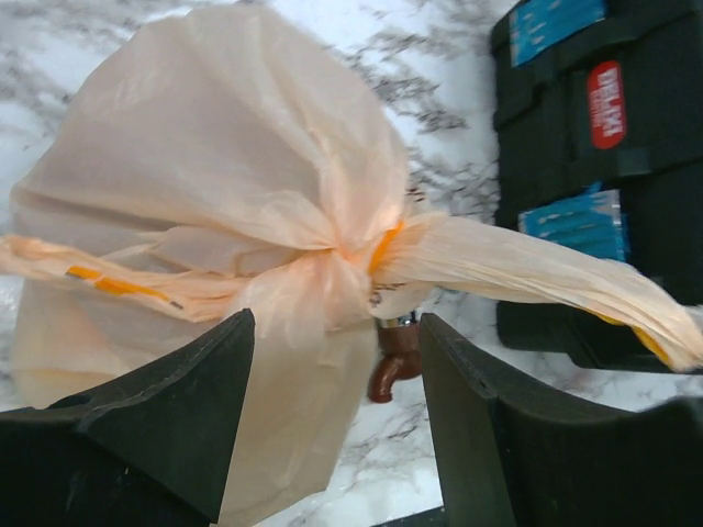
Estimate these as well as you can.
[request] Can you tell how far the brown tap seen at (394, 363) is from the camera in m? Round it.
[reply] From the lens, the brown tap seen at (394, 363) is about 0.36 metres away.
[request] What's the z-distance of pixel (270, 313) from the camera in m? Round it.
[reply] The range from the camera to pixel (270, 313) is 0.17 metres.
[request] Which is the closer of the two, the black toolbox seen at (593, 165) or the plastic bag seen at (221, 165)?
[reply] In the comparison between the black toolbox seen at (593, 165) and the plastic bag seen at (221, 165), the closer to the camera is the plastic bag.
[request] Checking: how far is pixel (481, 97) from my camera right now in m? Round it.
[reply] Pixel (481, 97) lies at roughly 0.49 metres from the camera.
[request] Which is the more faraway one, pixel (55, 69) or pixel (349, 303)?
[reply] Out of pixel (55, 69) and pixel (349, 303), the one further from the camera is pixel (55, 69).
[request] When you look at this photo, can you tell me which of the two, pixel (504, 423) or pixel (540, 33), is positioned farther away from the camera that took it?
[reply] Of pixel (504, 423) and pixel (540, 33), the camera is farther from pixel (540, 33).
